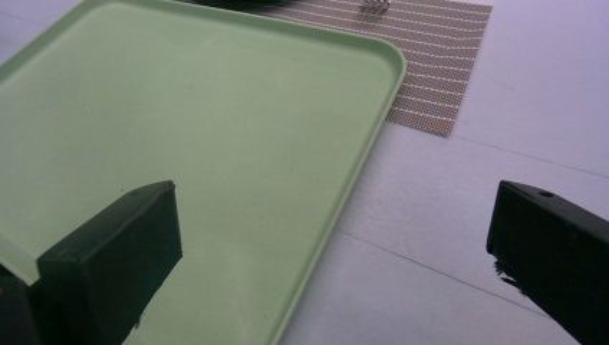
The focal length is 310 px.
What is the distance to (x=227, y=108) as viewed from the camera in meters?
0.248

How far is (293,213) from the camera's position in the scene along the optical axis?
0.637 ft

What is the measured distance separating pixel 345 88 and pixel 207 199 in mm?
131

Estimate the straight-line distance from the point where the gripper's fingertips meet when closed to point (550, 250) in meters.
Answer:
0.064

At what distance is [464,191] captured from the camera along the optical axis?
0.189m

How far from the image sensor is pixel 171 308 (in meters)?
0.176

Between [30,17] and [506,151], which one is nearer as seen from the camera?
[506,151]

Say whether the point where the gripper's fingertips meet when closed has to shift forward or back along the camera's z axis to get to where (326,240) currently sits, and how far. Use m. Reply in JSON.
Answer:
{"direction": "forward", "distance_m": 0.062}

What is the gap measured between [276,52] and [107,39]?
19.7 cm

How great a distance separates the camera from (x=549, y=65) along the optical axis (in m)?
0.229

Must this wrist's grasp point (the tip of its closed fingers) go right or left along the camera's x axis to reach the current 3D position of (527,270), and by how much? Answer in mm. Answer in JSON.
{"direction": "right", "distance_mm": 48}

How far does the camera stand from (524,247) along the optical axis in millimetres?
79

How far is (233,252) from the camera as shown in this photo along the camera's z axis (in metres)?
0.187

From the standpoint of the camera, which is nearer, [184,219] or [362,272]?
[362,272]

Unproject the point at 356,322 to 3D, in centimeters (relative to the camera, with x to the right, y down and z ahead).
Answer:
(2.8, 7.7, 16.1)

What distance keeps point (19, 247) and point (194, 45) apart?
0.214 m

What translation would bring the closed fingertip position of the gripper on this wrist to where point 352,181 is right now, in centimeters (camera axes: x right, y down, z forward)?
(2.1, -0.3, 7.8)

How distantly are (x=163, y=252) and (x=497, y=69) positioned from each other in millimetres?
258

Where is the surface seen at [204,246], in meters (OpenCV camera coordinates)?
(-0.061, 0.045, 0.192)

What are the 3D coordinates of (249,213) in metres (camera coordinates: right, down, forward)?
(-0.034, 0.026, 0.199)

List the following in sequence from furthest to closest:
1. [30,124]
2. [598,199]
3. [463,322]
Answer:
[30,124] → [598,199] → [463,322]

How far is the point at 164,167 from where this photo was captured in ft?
0.749

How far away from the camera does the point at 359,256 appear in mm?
177

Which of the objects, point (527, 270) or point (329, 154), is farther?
point (329, 154)

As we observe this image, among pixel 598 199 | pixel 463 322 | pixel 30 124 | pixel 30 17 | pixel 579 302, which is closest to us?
pixel 579 302

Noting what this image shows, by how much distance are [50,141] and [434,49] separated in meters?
0.329

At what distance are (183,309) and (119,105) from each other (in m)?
0.191
